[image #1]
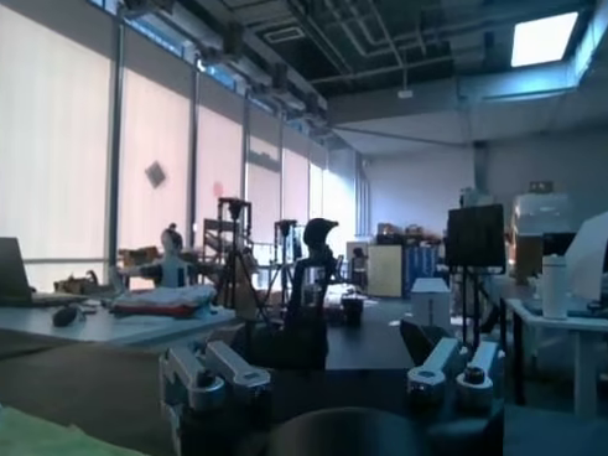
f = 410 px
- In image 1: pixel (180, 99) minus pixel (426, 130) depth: -2.06m
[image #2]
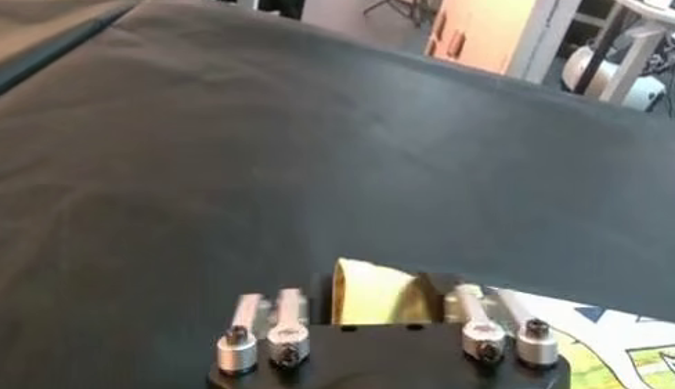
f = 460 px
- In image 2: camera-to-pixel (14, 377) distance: 0.18m
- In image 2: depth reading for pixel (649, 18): 1.20m
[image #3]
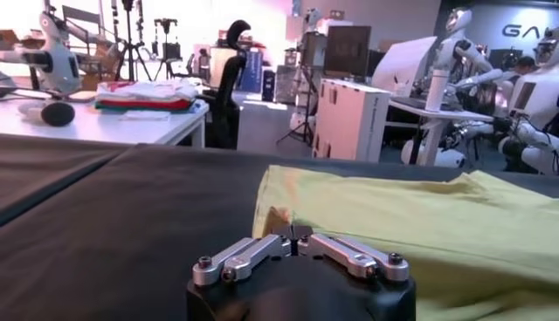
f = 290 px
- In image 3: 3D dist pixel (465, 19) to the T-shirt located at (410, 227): 2.98m
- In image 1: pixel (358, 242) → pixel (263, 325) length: 5.49m
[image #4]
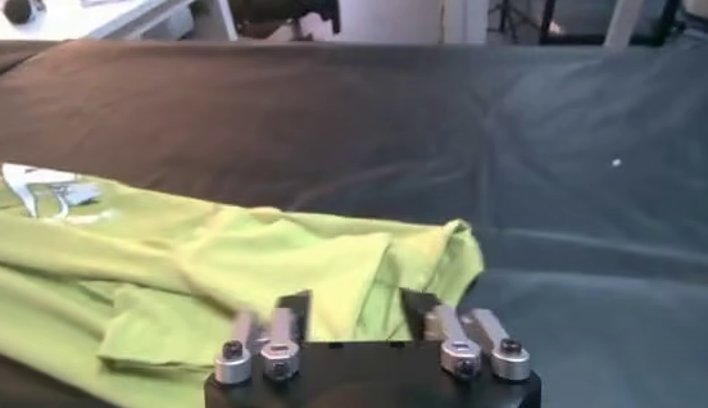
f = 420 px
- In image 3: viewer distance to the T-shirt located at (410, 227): 0.37m
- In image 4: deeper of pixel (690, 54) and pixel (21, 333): pixel (690, 54)
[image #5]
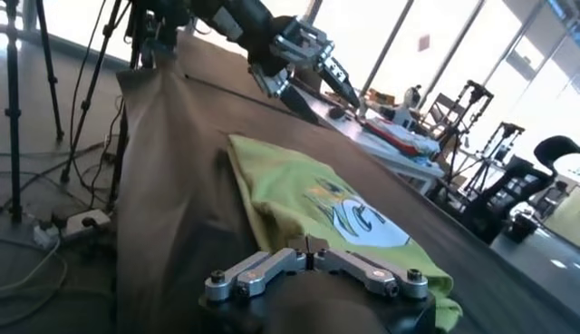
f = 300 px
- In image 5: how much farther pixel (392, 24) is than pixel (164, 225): 3.93m
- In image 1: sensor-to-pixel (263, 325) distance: 2.19m
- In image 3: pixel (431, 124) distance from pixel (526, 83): 0.92m
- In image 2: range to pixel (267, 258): 0.25m
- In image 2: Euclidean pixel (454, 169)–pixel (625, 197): 0.16m
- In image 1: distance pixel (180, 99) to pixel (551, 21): 4.71m
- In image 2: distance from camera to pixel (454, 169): 0.35m
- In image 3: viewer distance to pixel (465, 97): 2.86m
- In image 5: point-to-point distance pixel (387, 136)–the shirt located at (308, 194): 0.98m
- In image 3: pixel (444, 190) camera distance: 0.48m
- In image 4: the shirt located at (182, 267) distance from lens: 0.32m
